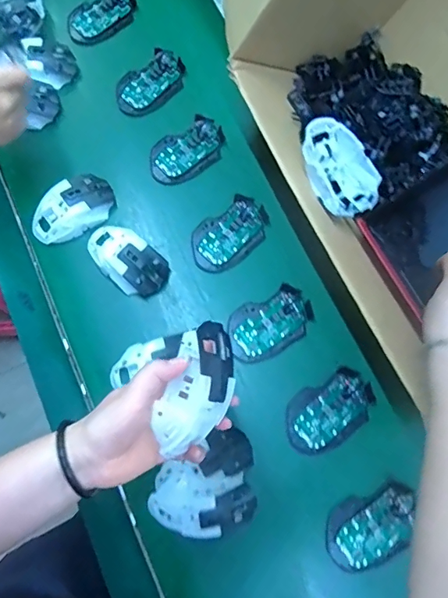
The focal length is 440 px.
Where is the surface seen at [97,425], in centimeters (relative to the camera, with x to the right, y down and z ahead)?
(-9.4, 9.4, 32.8)

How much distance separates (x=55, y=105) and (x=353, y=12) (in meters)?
0.428

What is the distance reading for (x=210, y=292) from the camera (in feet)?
1.935

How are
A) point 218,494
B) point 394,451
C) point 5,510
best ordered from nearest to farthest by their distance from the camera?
1. point 5,510
2. point 218,494
3. point 394,451

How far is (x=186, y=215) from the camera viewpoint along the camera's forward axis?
0.632m

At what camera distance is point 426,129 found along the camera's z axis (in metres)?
0.530

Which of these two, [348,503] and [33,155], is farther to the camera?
[33,155]

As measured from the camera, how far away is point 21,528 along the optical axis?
32.6cm

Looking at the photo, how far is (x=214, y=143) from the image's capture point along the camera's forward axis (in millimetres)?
635

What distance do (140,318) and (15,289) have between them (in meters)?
0.175

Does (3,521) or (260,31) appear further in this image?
(260,31)

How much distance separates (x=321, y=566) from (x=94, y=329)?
0.393 meters

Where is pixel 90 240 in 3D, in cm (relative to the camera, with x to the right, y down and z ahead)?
(-17.8, -7.8, 58.9)

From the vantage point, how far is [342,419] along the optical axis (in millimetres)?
534

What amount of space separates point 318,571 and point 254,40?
627 millimetres

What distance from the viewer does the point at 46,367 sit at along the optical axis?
56.5 centimetres

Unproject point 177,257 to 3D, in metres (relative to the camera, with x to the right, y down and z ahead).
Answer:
(-0.062, -0.056, 0.595)

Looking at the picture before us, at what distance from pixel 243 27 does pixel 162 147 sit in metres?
0.189

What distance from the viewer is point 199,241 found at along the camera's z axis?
1.964ft

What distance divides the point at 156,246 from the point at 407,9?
0.500 metres

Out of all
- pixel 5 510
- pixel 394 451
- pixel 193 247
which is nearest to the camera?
pixel 5 510

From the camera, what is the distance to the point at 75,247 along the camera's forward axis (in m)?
0.601

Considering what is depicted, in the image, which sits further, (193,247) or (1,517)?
(193,247)
